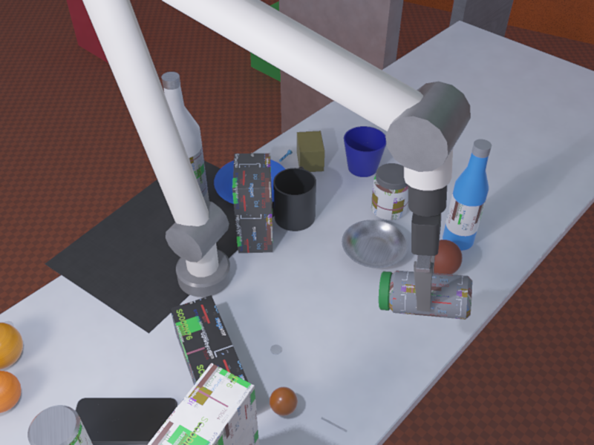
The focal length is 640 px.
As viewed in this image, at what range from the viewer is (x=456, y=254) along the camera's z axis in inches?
44.42

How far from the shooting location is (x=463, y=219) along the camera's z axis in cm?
115.8

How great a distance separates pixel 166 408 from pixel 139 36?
1.791 feet

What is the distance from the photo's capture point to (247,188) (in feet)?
3.585

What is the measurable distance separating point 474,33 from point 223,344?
127.0cm

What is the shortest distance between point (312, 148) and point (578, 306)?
4.433 feet

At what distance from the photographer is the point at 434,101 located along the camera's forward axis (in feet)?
2.327

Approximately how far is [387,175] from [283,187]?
0.207 m

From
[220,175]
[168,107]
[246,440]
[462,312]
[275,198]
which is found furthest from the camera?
[220,175]

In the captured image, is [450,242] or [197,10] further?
[450,242]

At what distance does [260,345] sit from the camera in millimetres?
1061

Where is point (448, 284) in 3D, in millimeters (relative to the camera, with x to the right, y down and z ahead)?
(205, 84, 861)

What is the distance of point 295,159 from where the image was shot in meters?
1.411

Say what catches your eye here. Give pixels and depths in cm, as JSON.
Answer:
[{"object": "box", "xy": [253, 202], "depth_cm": 111.6}, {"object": "ball", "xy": [448, 258], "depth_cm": 112.4}, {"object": "jar", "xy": [442, 297], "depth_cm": 85.6}]

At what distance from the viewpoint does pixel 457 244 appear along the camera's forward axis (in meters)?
1.205

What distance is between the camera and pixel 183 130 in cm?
113.9

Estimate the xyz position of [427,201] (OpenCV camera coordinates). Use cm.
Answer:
(15.8, -2.6, 77.1)

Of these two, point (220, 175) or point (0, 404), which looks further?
point (220, 175)
